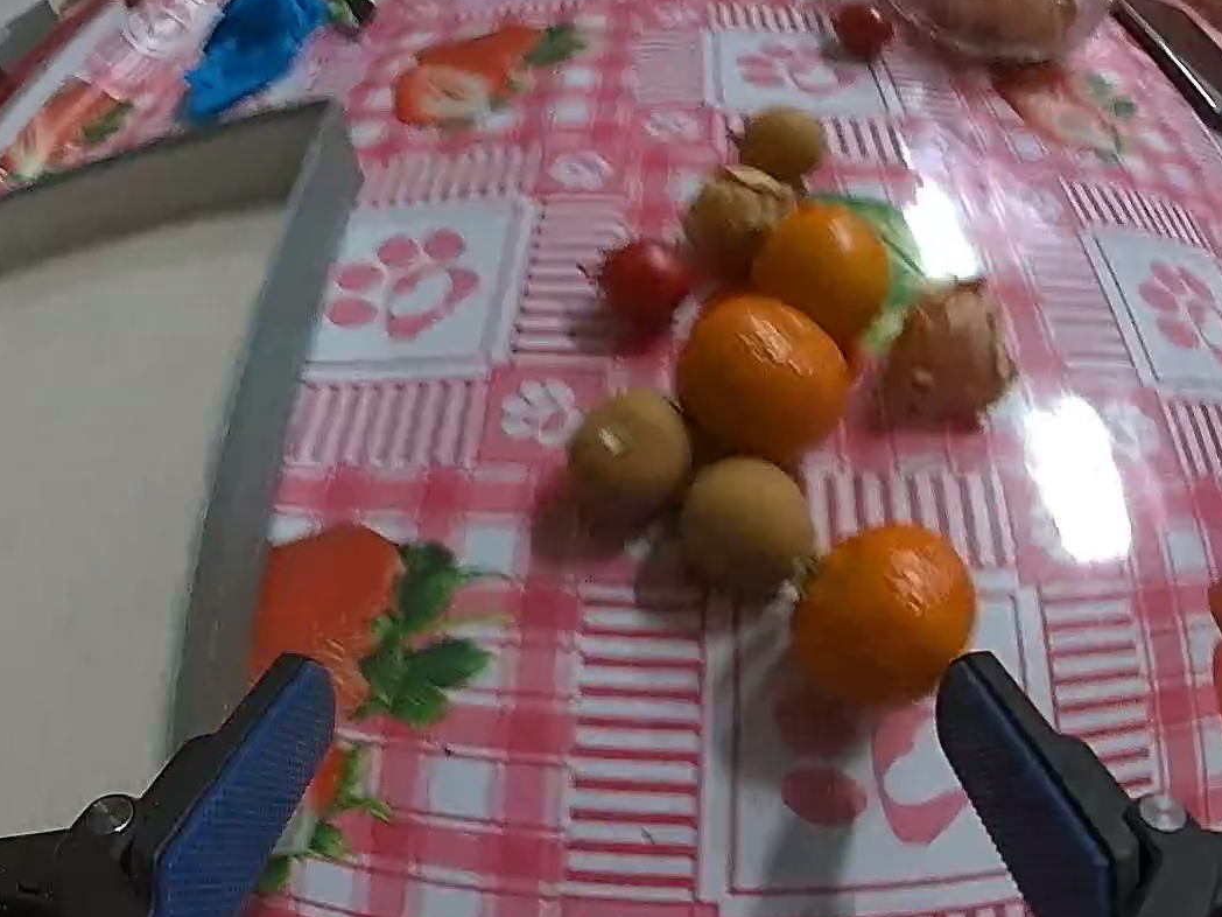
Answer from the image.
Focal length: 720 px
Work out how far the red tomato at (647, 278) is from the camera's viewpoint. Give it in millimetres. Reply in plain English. The camera is 172 mm from the red tomato at (647, 278).
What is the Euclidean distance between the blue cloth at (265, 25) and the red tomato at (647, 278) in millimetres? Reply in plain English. approx 282 mm
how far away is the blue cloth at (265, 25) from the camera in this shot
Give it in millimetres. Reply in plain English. Around 282 mm.
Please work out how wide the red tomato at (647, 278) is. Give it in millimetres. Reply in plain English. About 21 mm.
